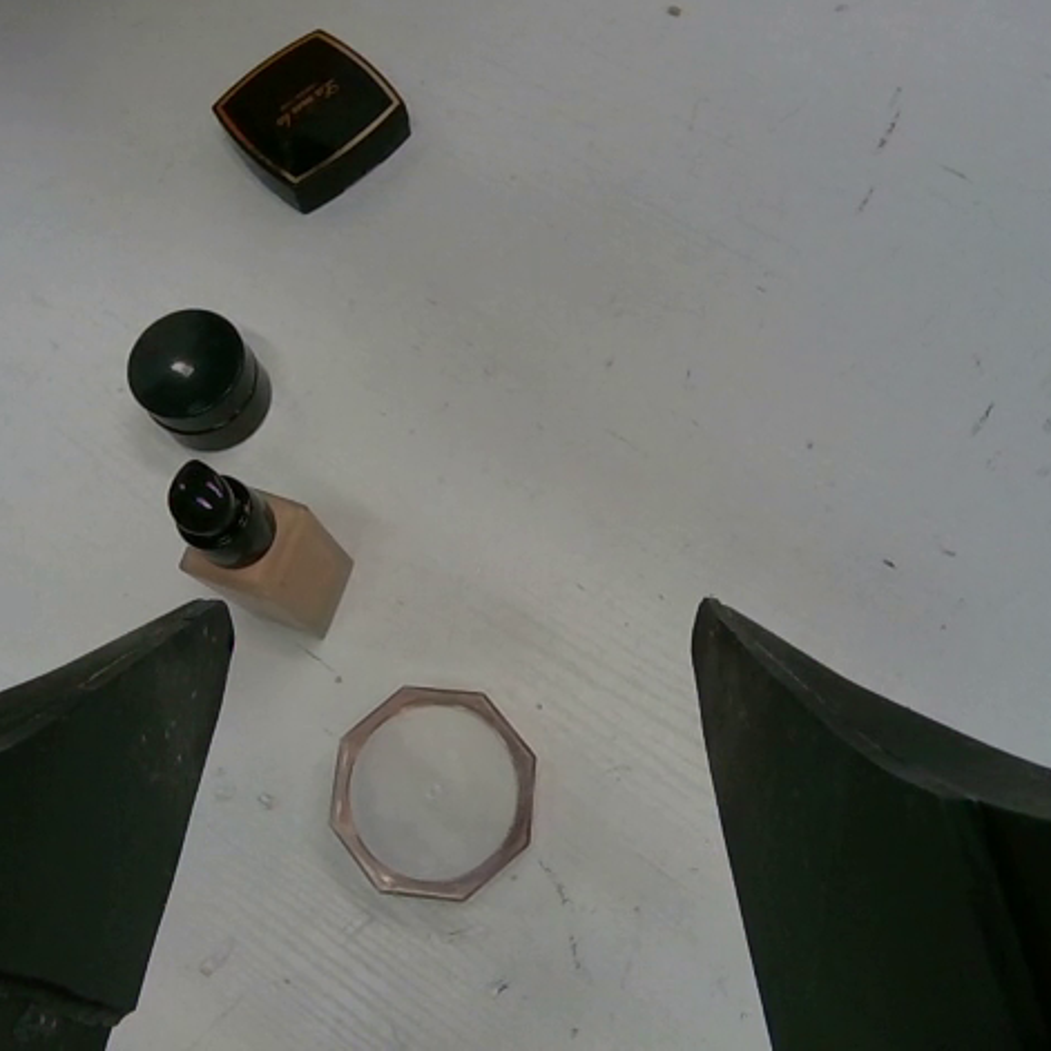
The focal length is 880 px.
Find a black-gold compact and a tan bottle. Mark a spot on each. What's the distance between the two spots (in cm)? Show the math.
Black-gold compact: pixel (313, 114), depth ≈ 36.8 cm
Tan bottle: pixel (259, 547), depth ≈ 25.4 cm
Difference in the image plane ≈ 18.1 cm
Depth difference = 36.8 − 25.4 = 11.4 cm
Distance = √(difference in the image plane² + depth difference²) = √(18.1² + 11.4²) = 21.4 cm
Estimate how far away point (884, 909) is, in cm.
7.9
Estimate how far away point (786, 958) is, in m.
0.10
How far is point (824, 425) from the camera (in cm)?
32.9
